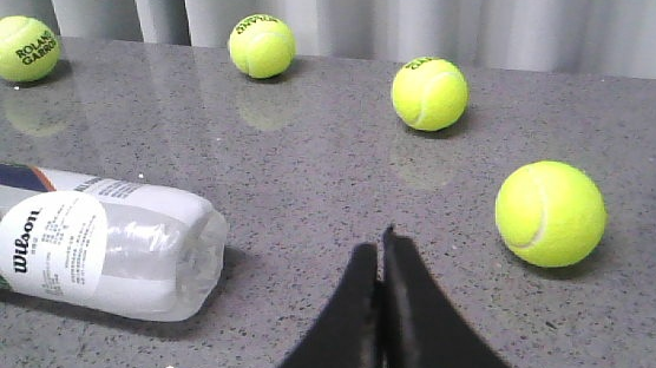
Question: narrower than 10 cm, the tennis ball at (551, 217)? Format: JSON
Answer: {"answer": true}

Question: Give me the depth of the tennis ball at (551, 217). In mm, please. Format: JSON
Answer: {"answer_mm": 341}

